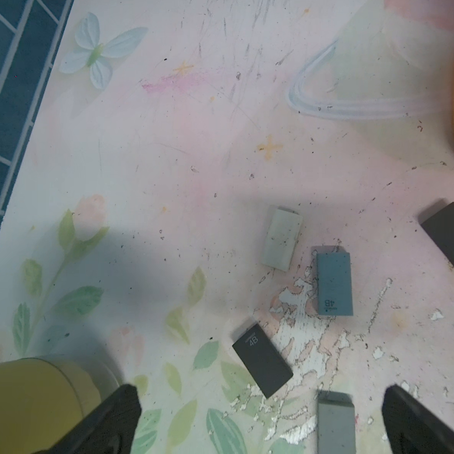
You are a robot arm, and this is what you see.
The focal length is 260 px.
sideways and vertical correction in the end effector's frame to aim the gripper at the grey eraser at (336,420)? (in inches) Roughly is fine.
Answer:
right 2 inches, down 4 inches
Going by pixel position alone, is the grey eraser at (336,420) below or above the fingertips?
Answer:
below
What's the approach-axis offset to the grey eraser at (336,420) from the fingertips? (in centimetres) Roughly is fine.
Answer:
4 centimetres
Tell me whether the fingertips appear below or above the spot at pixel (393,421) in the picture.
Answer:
above
